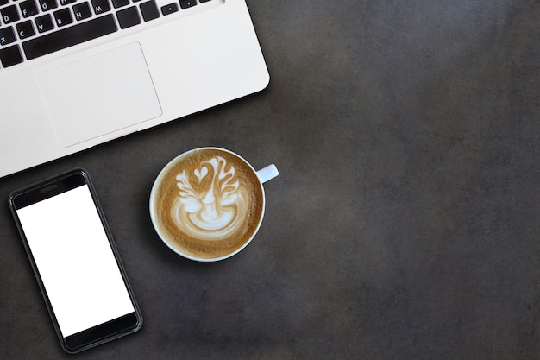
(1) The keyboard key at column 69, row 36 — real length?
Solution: 8.8 cm.
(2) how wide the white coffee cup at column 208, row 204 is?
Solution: 10.8 cm.
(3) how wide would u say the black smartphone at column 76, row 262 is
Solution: 8.1 cm.
